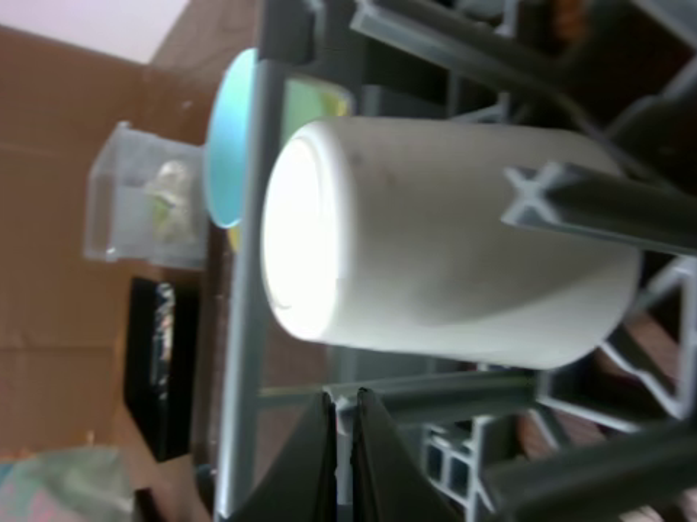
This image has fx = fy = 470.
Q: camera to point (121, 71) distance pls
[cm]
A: ~95.3cm
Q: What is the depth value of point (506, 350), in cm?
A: ~12.8cm
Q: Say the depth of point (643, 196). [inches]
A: ~3.5in
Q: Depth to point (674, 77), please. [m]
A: ~0.139m
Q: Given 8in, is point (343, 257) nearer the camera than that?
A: yep
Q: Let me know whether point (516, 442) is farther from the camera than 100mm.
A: yep
